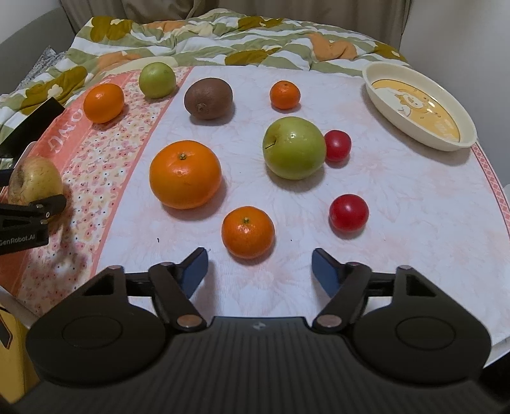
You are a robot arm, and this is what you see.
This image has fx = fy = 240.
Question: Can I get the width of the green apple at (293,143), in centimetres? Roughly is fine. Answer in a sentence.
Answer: The green apple at (293,143) is roughly 5 cm across.

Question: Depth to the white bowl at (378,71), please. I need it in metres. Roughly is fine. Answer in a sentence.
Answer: The depth of the white bowl at (378,71) is 0.31 m.

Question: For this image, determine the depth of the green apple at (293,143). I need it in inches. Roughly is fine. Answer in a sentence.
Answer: Along the camera's viewing axis, the green apple at (293,143) is 7 in out.

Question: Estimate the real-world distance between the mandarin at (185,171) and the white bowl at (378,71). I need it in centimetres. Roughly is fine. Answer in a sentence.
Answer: The distance from the mandarin at (185,171) to the white bowl at (378,71) is 34 cm.

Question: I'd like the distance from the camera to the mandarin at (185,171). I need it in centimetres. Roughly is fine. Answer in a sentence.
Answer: Along the camera's viewing axis, the mandarin at (185,171) is 17 cm out.

